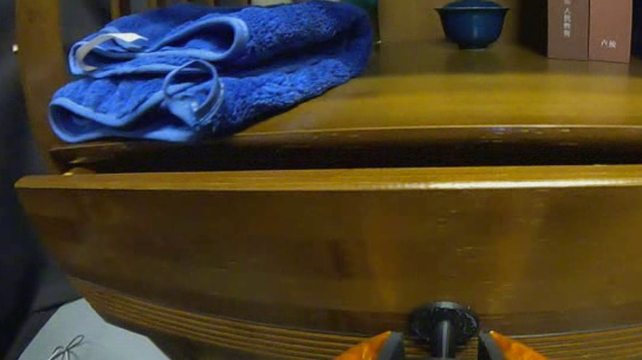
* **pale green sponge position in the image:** not in frame
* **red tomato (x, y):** not in view
* **can see the countertop:** yes
* **pixel (326, 276) distance from viewpoint (m):** 0.137
* **pixel (284, 321)–pixel (607, 37) distance (m):** 0.329
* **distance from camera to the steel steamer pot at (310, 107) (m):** not found
* **small blue lidded pot pixel:** (472, 17)
